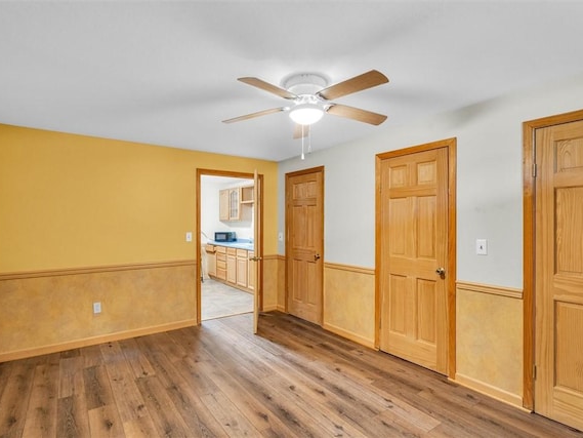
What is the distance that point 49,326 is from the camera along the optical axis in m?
3.23

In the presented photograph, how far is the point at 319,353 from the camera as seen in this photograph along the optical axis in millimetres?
3352

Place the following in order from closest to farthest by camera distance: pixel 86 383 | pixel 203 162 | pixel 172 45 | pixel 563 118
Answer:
pixel 172 45
pixel 563 118
pixel 86 383
pixel 203 162

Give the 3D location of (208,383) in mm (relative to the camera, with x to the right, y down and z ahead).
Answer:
(-701, 1378, 2697)

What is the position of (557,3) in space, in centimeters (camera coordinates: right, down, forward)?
(117, -94, 146)

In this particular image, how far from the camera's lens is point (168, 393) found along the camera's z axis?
253 cm

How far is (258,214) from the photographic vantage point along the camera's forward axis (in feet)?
14.5

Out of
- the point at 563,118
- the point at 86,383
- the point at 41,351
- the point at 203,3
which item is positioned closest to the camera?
the point at 203,3

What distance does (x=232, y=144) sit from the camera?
385cm

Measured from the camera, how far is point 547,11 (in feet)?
4.95

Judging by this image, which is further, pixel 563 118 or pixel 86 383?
pixel 86 383

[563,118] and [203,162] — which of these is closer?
[563,118]

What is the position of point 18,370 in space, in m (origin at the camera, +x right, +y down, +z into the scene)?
(-2.46, 1.37, 2.83)

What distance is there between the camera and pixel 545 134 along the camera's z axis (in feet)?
7.60

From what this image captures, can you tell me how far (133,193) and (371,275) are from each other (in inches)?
113

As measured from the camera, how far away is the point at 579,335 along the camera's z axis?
2.19 m

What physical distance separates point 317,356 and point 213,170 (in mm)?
2650

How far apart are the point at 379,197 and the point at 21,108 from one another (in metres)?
3.33

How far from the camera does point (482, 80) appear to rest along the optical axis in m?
2.21

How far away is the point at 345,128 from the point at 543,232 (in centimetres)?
183

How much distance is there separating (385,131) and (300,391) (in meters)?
2.55

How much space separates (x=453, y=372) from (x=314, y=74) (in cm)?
265

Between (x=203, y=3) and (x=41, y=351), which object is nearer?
(x=203, y=3)
